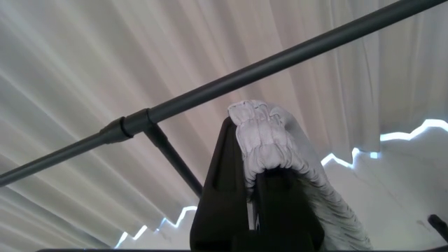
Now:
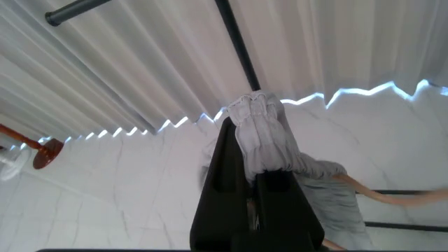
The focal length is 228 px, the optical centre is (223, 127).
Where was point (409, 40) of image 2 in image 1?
[332, 121]
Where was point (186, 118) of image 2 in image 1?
[145, 227]
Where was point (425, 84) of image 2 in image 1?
[357, 151]
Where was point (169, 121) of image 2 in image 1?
[126, 234]
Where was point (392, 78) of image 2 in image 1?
[331, 151]
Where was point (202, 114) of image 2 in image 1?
[163, 219]
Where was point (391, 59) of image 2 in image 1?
[324, 136]
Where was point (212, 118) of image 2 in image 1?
[174, 223]
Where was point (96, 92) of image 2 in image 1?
[33, 220]
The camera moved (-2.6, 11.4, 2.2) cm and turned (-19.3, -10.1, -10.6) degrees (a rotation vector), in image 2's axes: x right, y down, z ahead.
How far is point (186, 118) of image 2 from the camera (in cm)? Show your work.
Match in image 1: (145, 227)
Lens distortion: small
Without the rotation = (145, 227) rotated by (19.3, 10.1, 10.6) degrees = (184, 132)
Shift in y = 132 - 118 = 14 px
Pixels from centre = 132 - 127 = 5 px
Depth = (focal length · move down - pixels from centre · move ahead) / shift = (228 · 11.4 - 5 · 2.2) / 14 = (2599.2 - 11) / 14 = 2588.2 / 14 = 184.9 cm
